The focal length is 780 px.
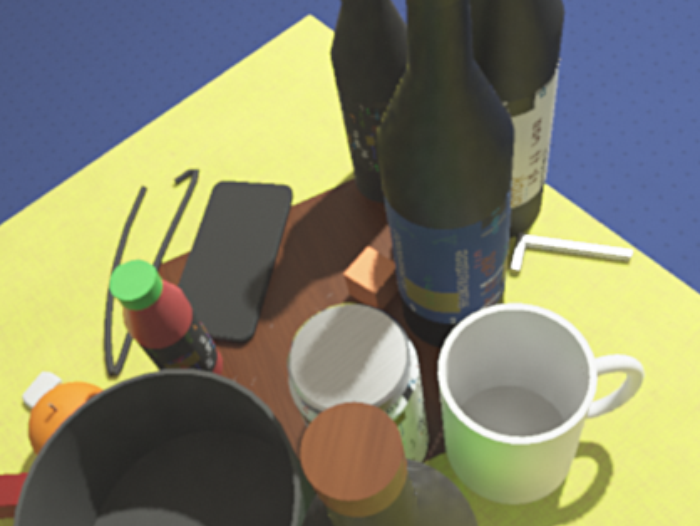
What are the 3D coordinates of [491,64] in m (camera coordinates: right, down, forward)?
(0.083, -0.116, 0.469)

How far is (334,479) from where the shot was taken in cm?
22.1

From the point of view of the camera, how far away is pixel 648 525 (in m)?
0.487

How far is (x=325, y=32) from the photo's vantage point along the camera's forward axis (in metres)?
0.778

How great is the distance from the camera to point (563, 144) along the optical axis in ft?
4.900

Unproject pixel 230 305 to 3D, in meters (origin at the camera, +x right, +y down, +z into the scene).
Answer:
(-0.094, 0.033, 0.608)

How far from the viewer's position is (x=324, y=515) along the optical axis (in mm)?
291

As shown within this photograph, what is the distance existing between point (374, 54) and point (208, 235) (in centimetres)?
21.5

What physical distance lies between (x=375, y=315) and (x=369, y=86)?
18.2 centimetres

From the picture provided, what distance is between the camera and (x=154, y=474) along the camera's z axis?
54.4 centimetres

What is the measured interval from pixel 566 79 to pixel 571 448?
125.8 cm

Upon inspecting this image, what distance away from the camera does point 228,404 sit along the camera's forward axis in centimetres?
51.0

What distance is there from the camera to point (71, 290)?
25.54 inches

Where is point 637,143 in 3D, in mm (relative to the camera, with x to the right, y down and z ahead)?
(528, -220, 1472)

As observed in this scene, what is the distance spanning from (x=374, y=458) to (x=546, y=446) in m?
0.225

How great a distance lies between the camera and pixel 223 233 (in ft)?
2.127
